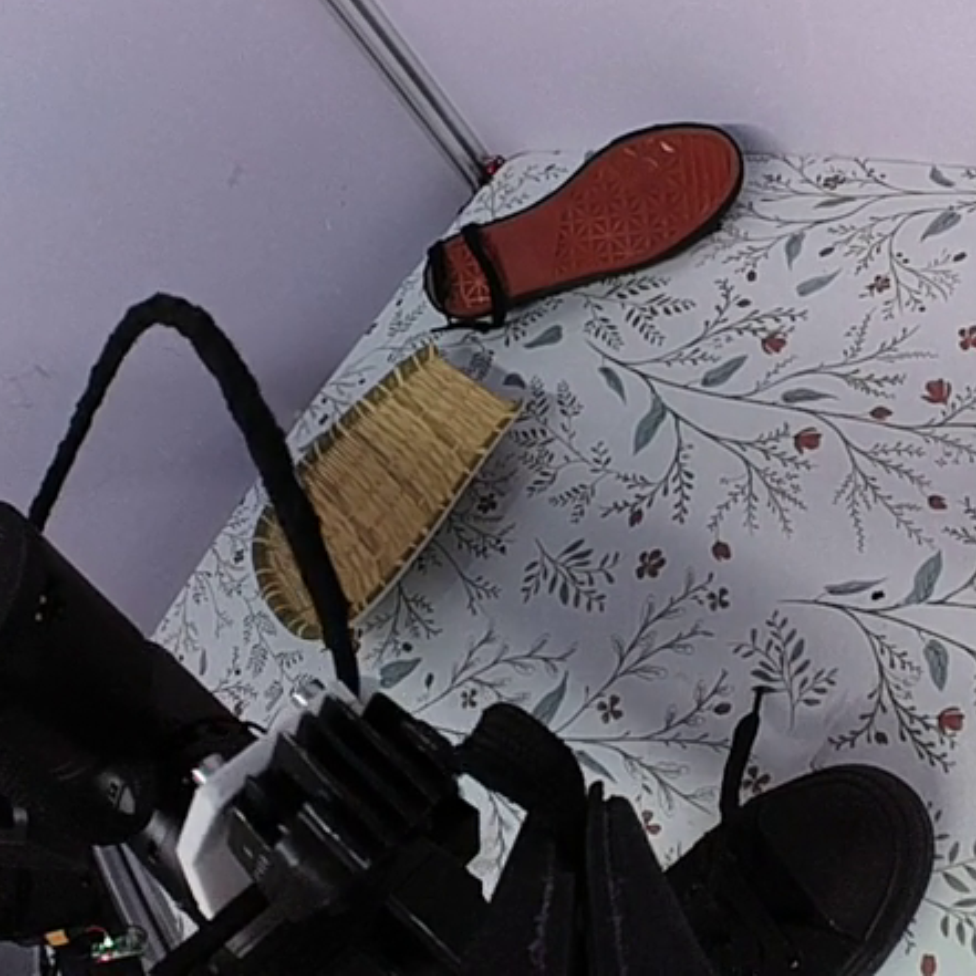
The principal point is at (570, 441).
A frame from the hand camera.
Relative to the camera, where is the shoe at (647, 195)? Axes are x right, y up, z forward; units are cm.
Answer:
(5.3, 16.8, 49.7)
